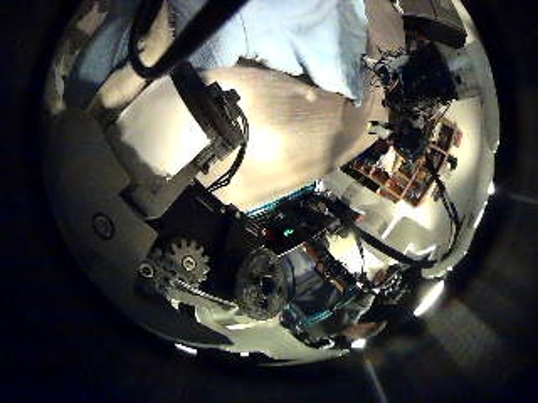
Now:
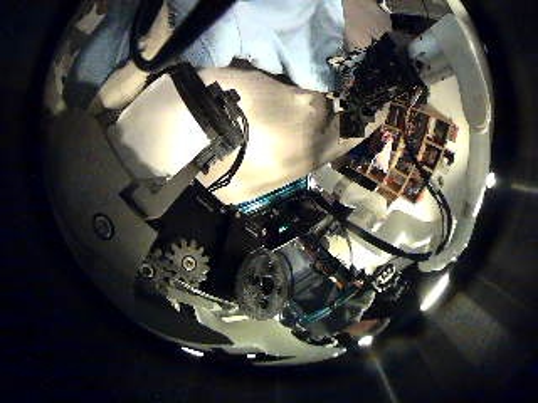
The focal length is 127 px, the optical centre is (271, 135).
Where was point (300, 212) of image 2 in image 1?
[307, 216]
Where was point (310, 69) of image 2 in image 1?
[329, 68]
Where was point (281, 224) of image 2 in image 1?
[287, 227]
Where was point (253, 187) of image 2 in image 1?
[262, 194]
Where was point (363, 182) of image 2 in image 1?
[366, 183]
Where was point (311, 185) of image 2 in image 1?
[320, 189]
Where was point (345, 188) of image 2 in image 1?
[356, 194]
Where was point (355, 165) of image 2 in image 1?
[358, 165]
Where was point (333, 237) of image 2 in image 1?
[334, 237]
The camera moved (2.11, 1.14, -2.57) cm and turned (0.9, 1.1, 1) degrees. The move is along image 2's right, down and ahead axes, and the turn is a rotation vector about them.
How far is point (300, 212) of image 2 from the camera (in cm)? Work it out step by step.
Same point in image 1: (307, 216)
Lens distortion: too large to triangulate
Depth by eye ≈ 48.7 cm
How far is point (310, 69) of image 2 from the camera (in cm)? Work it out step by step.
Same point in image 1: (329, 68)
Lens distortion: too large to triangulate
Depth by eye ≈ 22.9 cm
